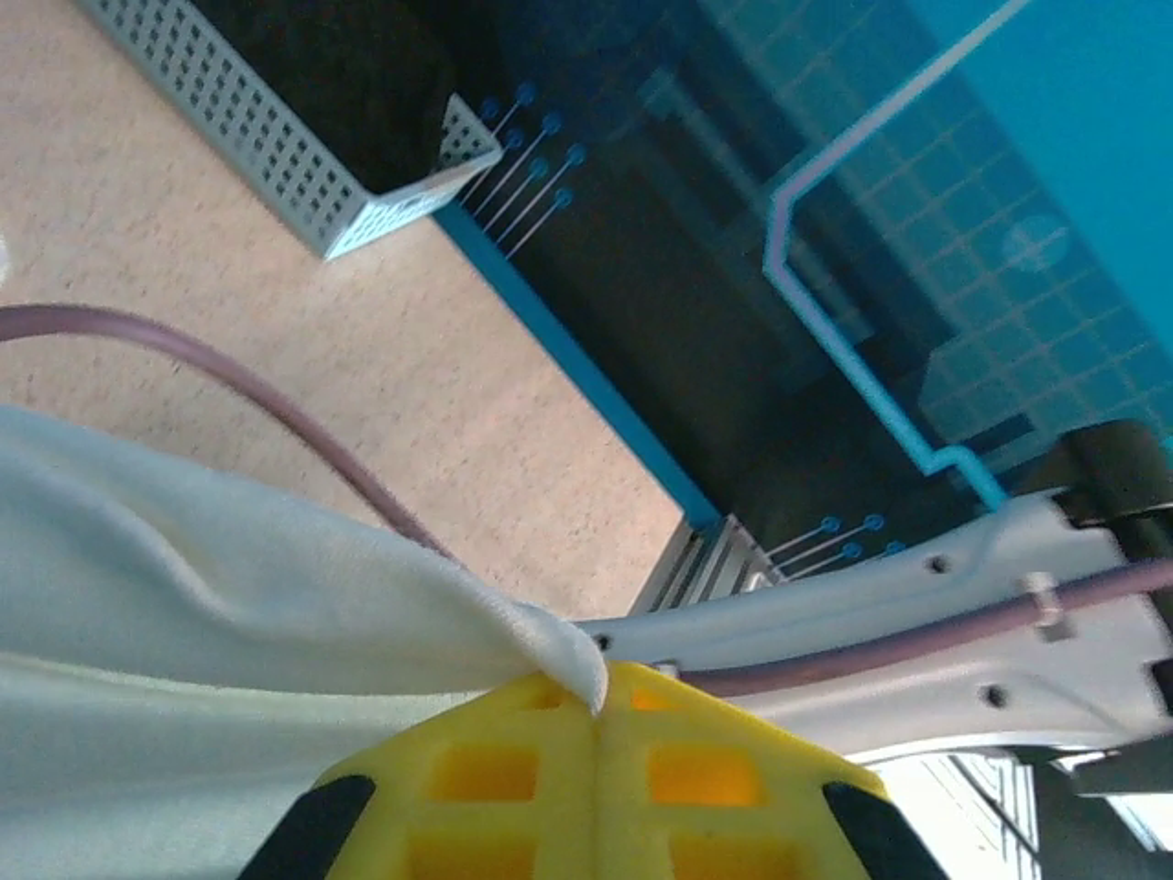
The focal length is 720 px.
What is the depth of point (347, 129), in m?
0.60
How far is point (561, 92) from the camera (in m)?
0.65
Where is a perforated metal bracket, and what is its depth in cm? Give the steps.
Location: (1040, 585)
Opposite edges: (1034, 573), (1061, 639)
Apparent size = √((1061 - 1034)² + (639 - 573)²) = 71 px
True size ≈ 1.6 cm
Distance = focal length × true size / apparent size = 720 × 1.6 / 71 = 16.2 cm
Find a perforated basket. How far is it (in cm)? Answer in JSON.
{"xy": [173, 44], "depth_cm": 51.4}
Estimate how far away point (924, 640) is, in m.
0.18
